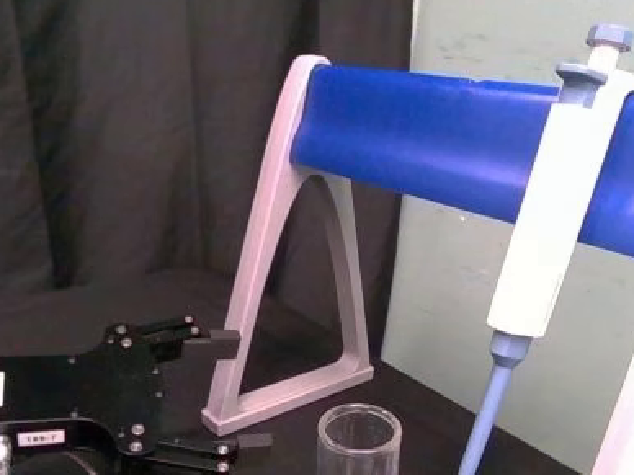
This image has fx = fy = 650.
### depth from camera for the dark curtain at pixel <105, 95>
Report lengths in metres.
0.73 m

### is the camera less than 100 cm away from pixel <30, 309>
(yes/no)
yes

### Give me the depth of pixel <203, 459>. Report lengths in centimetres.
31 cm

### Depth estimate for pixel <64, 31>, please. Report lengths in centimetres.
69 cm

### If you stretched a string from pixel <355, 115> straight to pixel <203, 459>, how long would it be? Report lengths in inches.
9 in

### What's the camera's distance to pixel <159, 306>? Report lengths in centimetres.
72 cm

